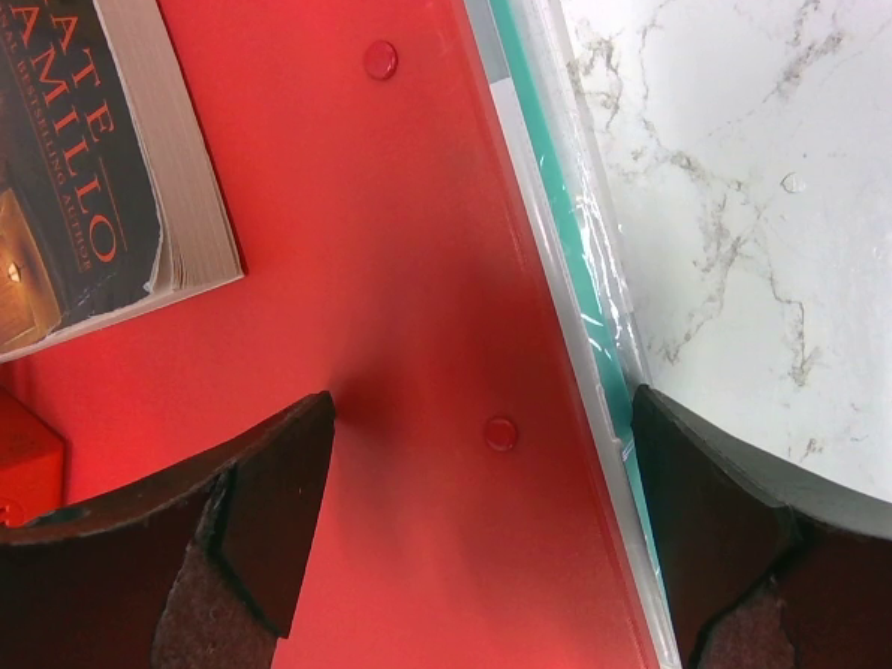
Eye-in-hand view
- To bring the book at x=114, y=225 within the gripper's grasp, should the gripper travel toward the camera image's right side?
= no
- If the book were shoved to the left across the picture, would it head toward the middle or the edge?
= the edge
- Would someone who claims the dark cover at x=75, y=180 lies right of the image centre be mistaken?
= yes
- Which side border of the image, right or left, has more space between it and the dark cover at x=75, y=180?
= right
